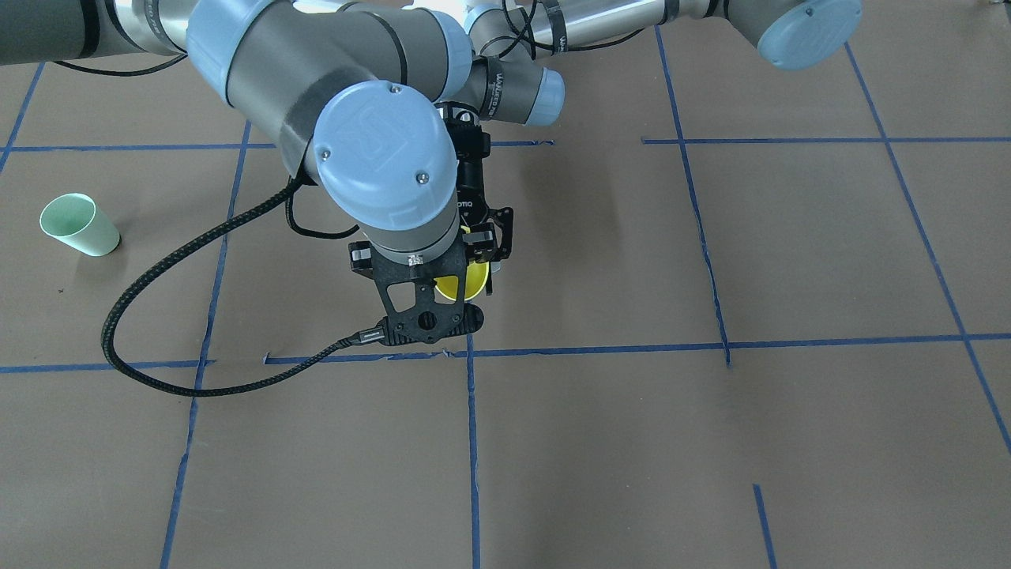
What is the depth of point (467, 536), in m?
0.730
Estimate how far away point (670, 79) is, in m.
1.078
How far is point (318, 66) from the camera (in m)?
0.322
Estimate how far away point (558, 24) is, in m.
0.776
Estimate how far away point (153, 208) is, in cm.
91.8
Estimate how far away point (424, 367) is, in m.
0.822
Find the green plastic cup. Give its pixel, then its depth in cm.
(74, 219), 85.5 cm
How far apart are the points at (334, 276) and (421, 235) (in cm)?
56.6
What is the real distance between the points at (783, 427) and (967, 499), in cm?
26.8
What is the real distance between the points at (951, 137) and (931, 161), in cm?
9.3
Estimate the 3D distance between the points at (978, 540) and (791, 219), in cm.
53.7
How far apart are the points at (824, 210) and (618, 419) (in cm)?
54.5
